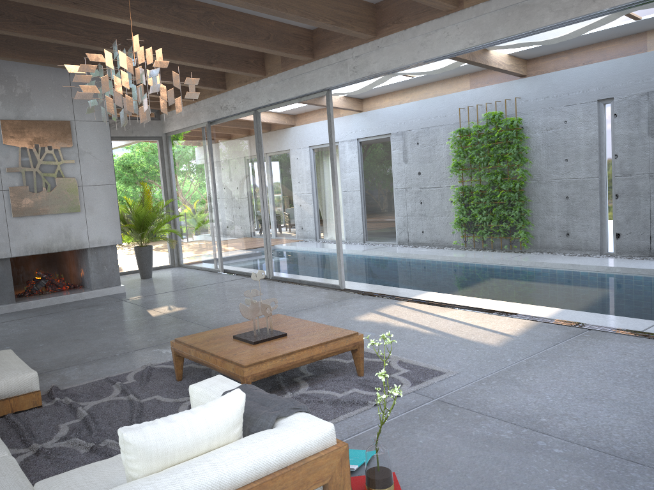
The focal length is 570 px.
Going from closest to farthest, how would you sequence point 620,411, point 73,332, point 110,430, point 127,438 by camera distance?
point 127,438 → point 620,411 → point 110,430 → point 73,332

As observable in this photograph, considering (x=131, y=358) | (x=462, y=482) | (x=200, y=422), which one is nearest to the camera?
(x=200, y=422)

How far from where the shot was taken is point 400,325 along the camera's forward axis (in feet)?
18.8

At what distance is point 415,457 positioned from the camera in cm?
300

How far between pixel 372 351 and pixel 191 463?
3.01m

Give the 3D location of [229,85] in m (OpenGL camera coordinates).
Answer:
(-1.59, 2.61, -9.24)

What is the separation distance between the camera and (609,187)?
9.04m

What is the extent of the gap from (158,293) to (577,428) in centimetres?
681

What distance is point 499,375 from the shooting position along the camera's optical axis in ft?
13.5

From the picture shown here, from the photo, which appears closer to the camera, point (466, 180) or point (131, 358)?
point (131, 358)

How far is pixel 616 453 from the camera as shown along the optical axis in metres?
2.89

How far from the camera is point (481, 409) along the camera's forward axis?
3539 mm

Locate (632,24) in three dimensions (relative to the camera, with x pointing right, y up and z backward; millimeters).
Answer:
(4352, 3142, -8065)

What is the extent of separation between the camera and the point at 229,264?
33.8ft

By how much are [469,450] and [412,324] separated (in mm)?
2726

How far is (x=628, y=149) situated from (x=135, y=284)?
825cm

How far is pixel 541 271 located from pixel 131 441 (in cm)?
768

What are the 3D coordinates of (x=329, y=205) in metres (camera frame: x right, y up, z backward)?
(0.04, 0.55, -7.89)

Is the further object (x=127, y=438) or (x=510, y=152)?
(x=510, y=152)

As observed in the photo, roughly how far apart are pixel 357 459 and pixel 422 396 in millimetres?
1036

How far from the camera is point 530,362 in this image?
4.36 metres

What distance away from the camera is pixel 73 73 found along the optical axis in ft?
27.6

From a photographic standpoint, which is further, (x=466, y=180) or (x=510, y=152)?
(x=466, y=180)
